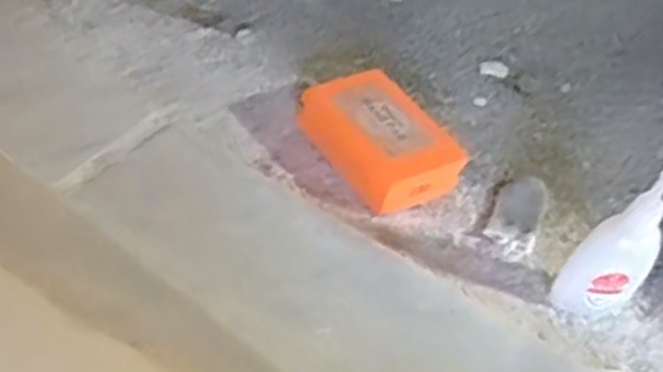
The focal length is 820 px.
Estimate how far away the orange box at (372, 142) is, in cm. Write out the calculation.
Endpoints: (327, 81), (435, 200)
Real span ≈ 10.0 cm
Apparent span = sqrt((435 - 327)^2 + (200 - 81)^2) = 161 px
Distance from the camera = focal length * real span / apparent span = 820 * 10.0 / 161 = 50.9 cm
